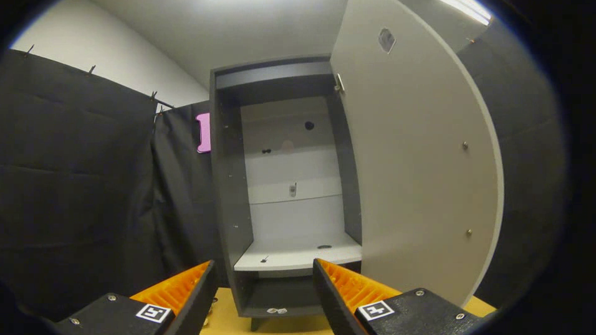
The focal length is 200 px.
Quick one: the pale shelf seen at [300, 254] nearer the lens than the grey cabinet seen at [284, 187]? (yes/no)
Yes
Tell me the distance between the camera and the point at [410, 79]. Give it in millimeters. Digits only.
230
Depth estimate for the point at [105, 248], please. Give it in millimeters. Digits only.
553
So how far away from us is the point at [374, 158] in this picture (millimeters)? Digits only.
392
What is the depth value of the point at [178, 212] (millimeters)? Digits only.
948
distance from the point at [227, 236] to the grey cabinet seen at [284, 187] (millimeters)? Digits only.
333
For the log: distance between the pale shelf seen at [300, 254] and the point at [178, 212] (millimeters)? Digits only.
788
